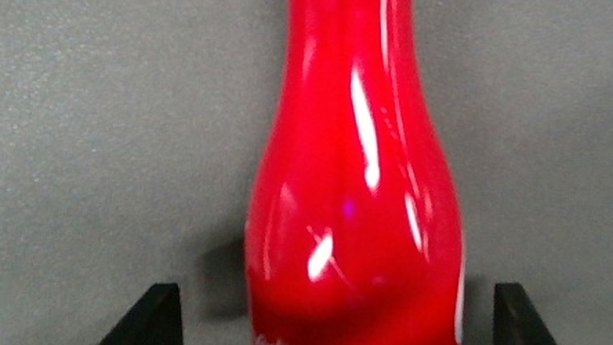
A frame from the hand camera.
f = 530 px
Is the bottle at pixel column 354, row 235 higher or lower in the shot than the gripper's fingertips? higher
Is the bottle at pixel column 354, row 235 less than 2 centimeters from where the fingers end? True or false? false
